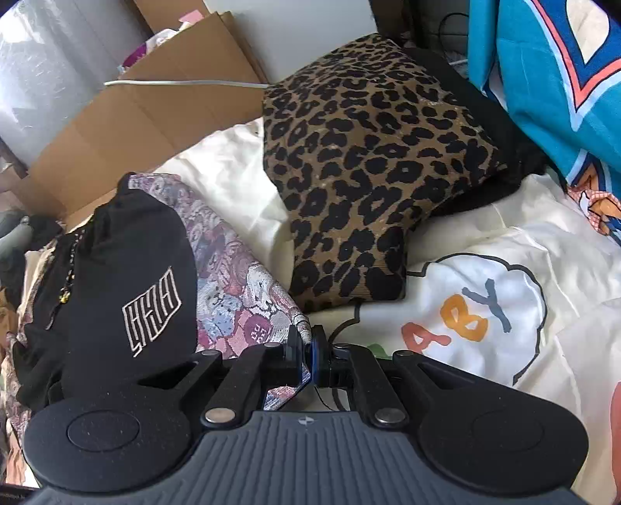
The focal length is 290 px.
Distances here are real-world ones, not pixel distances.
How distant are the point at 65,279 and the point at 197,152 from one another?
328mm

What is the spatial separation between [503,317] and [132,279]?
0.384m

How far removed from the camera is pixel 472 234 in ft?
0.675

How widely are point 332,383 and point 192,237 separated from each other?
0.256m

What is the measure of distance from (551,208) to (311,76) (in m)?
0.294

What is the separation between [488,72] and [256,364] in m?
0.356

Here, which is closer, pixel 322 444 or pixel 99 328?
pixel 322 444

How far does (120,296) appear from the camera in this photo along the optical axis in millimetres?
307

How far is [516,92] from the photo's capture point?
0.626 ft

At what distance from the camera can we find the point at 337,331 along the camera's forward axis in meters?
0.203

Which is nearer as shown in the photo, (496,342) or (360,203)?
(496,342)

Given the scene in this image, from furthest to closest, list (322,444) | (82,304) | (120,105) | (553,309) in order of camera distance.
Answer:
(120,105) > (82,304) > (553,309) > (322,444)

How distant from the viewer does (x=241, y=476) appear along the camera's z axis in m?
0.039

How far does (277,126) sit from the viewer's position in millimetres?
261

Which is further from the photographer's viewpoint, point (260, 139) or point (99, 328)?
point (260, 139)

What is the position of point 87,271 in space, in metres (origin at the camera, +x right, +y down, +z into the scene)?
(-0.348, 0.015, 0.364)

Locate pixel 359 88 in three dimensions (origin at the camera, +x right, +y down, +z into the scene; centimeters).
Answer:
(5.1, -16.5, 23.9)

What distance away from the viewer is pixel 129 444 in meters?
0.041

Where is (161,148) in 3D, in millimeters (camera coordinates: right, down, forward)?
(-289, -225, 496)

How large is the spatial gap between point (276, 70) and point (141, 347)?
425 mm

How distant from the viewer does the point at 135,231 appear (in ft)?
1.203

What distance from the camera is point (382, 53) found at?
0.283 meters

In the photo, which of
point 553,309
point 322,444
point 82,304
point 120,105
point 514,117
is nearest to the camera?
point 322,444
